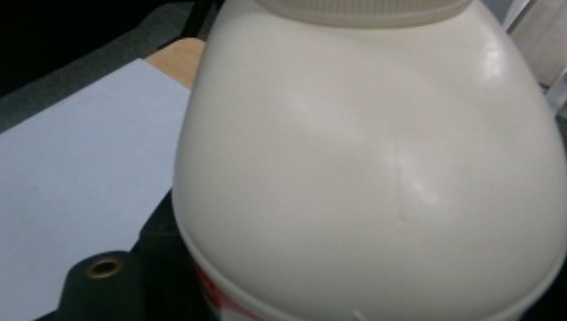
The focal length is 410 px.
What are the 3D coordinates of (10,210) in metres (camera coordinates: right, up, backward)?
(-0.232, -0.043, -0.356)

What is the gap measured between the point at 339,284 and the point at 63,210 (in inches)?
14.15

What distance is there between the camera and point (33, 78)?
1.323 meters

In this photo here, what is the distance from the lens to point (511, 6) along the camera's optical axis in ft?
4.589

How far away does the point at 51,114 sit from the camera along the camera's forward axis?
1.412 feet

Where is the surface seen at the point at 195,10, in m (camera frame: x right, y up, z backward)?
(-0.303, 0.521, -1.441)

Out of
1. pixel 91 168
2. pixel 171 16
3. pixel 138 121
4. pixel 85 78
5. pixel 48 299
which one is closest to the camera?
pixel 48 299

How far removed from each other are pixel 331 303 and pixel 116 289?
3.5cm

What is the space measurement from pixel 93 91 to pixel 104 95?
0.047ft

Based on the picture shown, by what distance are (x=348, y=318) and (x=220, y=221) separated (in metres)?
0.023

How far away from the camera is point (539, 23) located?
1663 millimetres

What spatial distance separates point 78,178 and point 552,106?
143.0 centimetres

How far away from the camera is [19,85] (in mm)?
1311

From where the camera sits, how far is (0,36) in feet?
3.929

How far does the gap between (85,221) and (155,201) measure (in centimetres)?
5.8

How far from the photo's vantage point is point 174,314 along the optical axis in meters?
0.077

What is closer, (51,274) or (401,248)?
(401,248)

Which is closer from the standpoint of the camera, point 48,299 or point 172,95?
point 48,299

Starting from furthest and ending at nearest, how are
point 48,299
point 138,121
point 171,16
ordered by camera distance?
point 171,16 → point 138,121 → point 48,299

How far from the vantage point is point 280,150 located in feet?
0.200

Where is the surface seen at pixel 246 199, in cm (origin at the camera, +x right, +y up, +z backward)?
(-0.5, -0.6, -6.1)

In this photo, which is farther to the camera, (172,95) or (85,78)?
(85,78)

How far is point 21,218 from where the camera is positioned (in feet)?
1.154
